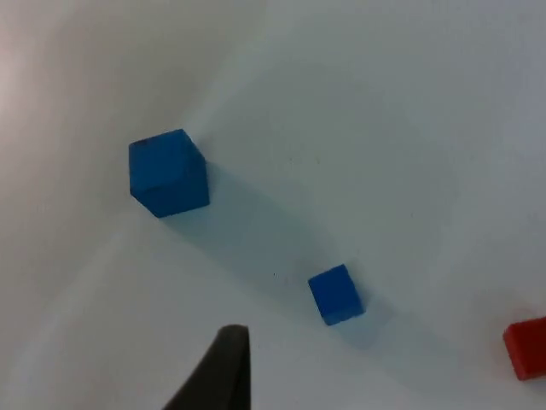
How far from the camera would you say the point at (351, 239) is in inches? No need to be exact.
16
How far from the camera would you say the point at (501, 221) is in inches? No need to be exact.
15
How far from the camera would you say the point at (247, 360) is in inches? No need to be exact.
4
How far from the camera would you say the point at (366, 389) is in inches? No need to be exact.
14
